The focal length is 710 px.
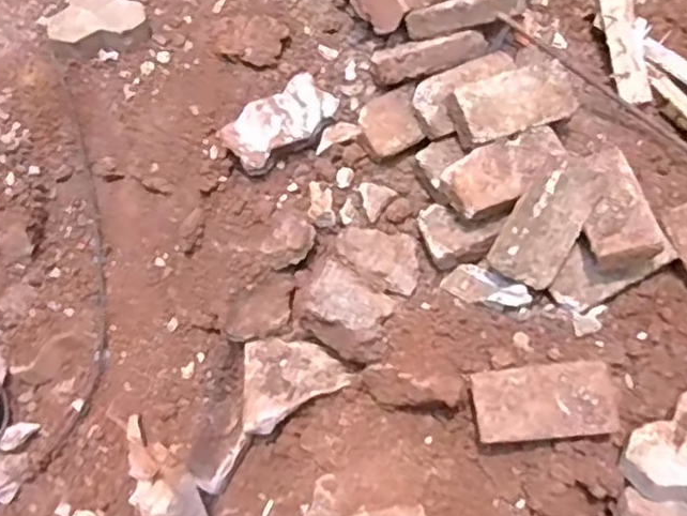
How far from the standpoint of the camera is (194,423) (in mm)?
1361

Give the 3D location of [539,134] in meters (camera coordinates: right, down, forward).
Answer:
(0.329, -0.215, 1.207)

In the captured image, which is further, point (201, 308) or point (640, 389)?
point (201, 308)

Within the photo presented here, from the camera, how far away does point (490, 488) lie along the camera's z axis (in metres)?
1.294

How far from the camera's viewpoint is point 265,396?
1.320 meters

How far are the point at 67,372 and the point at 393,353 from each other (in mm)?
649

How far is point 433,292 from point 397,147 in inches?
10.39

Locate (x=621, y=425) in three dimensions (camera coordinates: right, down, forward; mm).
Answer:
(439, 257, 1226)

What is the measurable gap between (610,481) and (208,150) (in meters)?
0.892

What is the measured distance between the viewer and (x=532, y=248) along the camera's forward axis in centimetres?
116.6

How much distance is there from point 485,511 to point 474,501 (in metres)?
0.022

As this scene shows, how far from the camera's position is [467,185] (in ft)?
3.875

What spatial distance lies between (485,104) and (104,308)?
2.704 feet

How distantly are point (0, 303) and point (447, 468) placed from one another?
891 millimetres

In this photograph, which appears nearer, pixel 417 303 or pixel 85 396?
pixel 417 303

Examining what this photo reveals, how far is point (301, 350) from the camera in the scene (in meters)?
1.354

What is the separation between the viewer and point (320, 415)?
4.503 ft

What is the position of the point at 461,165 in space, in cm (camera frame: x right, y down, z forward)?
(19.6, -16.1, 119.8)

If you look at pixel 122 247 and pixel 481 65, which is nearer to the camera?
pixel 481 65

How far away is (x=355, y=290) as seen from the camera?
1.255 meters

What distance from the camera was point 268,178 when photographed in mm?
1326
